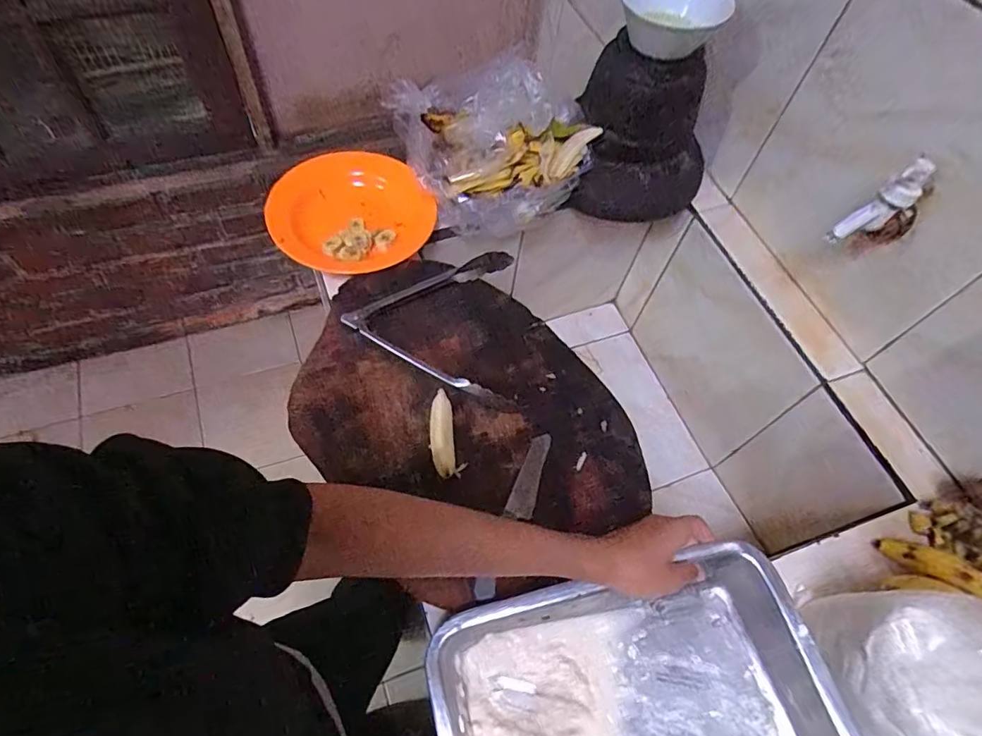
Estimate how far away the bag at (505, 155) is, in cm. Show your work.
Opposite edges: (405, 79), (493, 237)
Physical span ≈ 23.7 cm
Apparent span = √((493 − 405)² + (237 − 79)²) = 181 px
Focal length ≈ 520 px
Distance from the camera = focal length × physical span / apparent span = 520 × 23.7 / 181 = 68.1 cm
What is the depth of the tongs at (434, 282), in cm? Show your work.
Opposite edges: (341, 315), (507, 403)
Physical span ≈ 21.1 cm
Apparent span = √((507 − 341)² + (403 − 315)²) = 188 px
Distance from the camera = focal length × physical span / apparent span = 520 × 21.1 / 188 = 58.4 cm
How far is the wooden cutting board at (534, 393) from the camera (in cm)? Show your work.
Opposite edges: (287, 402), (649, 480)
Physical span ≈ 39.2 cm
Apparent span = √((649 − 287)² + (480 − 402)²) = 370 px
Distance from the camera = focal length × physical span / apparent span = 520 × 39.2 / 370 = 55.1 cm
